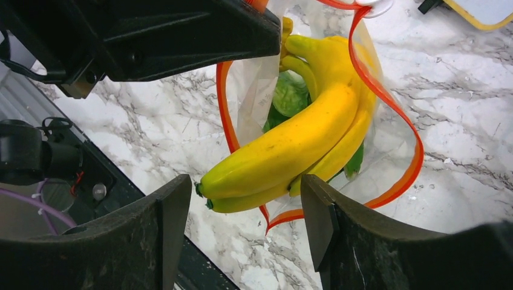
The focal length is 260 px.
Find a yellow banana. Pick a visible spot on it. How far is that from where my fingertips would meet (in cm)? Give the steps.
Where the fingertips would meet: pixel (246, 179), depth ≈ 14.9 cm
Yellow banana: pixel (278, 155), depth ≈ 14.1 cm
Ahead = object depth - fingertip depth = 14.1 - 14.9 = -0.8 cm
Right of the fingertips ≈ 1.8 cm
Down from the fingertips ≈ -1.4 cm
Total distance = √(ahead² + right² + down²) = √((-0.8)² + 1.8² + (-1.4)²) = 2.4 cm
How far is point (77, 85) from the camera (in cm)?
11.7
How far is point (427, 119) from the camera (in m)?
0.336
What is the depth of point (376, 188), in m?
0.342
